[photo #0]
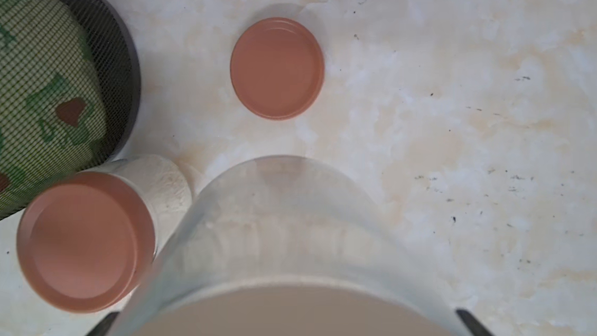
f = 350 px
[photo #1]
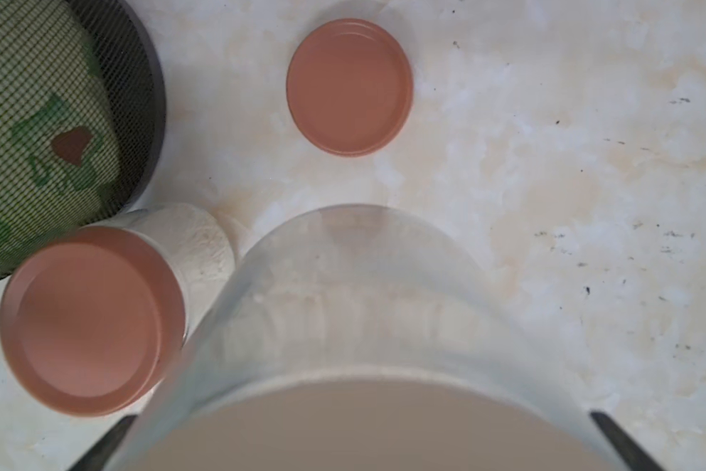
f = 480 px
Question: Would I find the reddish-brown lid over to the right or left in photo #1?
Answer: Left

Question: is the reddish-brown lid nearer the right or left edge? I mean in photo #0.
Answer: Left

